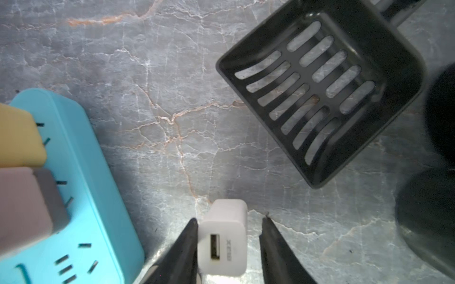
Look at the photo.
Along the approach direction, how far is the scoop at (399,81) past the fingertips? Answer: ~5.8 centimeters
gripper to the socket at (81,196) move?? left right up down fwd back Answer: 9.7 centimeters left, 1.0 centimeters up, 1.4 centimeters forward
Side offset from my fingertips to the scoop at (399,81)? Answer: 12.2 centimeters right
